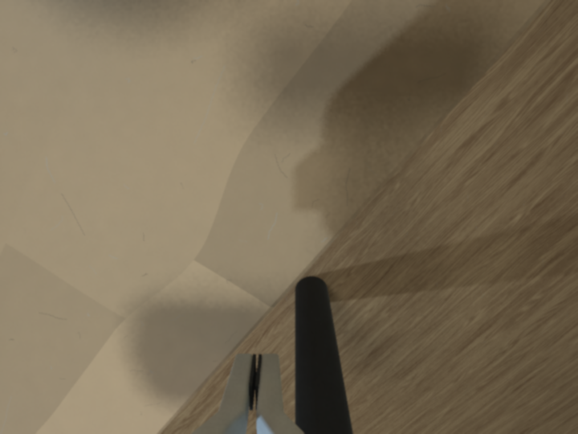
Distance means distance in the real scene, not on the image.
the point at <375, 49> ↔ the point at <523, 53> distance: 82.8 centimeters.
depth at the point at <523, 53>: 69.9 centimeters.
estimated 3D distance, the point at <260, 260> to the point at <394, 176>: 73.6 centimeters.
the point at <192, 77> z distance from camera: 9.5 centimeters.
